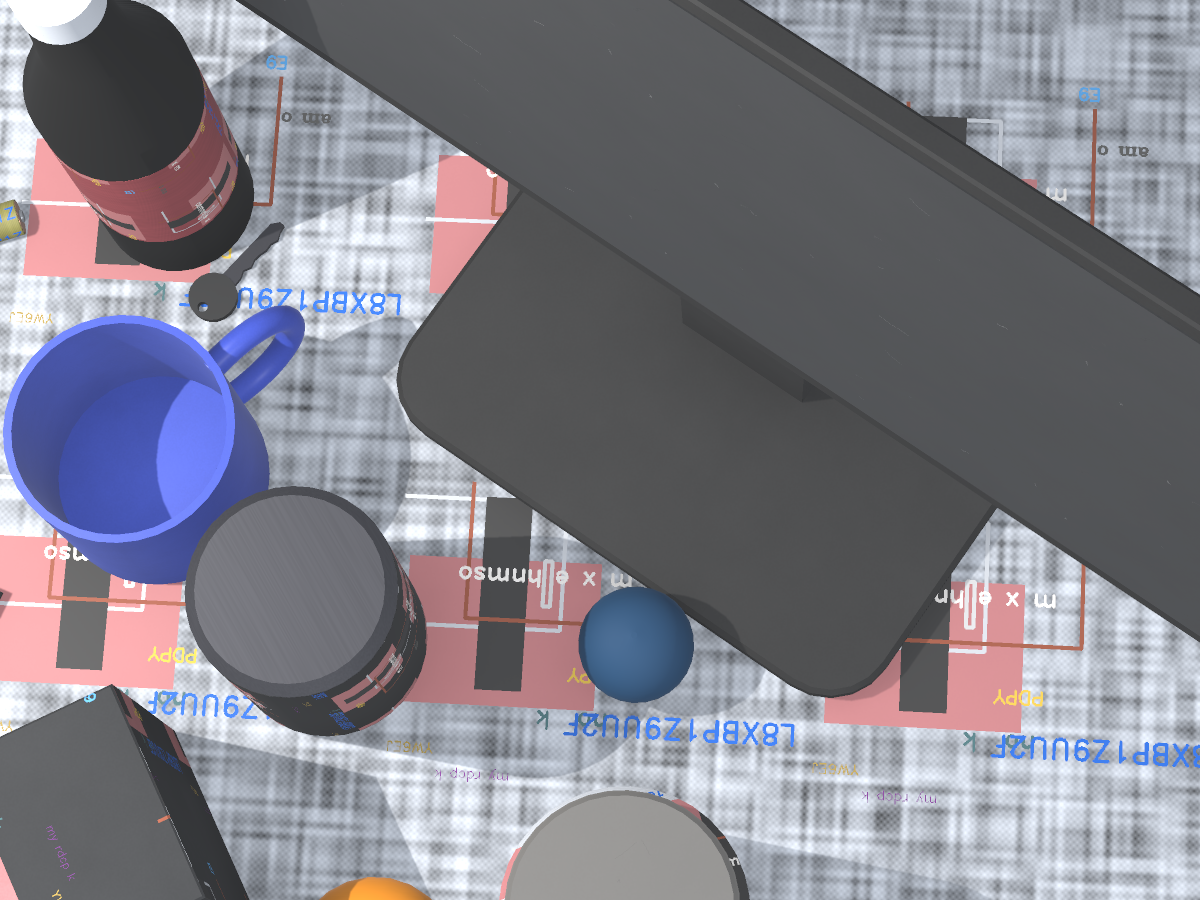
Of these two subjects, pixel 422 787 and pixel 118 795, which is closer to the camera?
pixel 118 795

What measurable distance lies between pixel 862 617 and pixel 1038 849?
0.11 metres

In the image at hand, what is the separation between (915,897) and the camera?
45.65 inches

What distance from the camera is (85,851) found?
3.462 ft

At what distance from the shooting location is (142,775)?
41.73 inches

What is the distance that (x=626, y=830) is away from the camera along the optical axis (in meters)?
1.05

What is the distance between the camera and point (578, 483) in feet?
3.90

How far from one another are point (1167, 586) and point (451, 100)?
29.1 centimetres

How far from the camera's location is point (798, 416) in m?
1.19

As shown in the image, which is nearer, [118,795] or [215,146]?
[118,795]

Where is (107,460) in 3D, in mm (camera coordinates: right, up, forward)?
(-188, -4, 1206)

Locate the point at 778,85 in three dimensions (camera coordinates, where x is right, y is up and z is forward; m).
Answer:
(0.047, 0.096, 0.829)

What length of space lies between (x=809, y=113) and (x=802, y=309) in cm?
19.4

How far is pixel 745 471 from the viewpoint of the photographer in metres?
1.19

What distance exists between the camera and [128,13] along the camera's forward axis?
1.07 metres

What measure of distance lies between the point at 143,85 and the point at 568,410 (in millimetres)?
219

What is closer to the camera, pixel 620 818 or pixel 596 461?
pixel 620 818
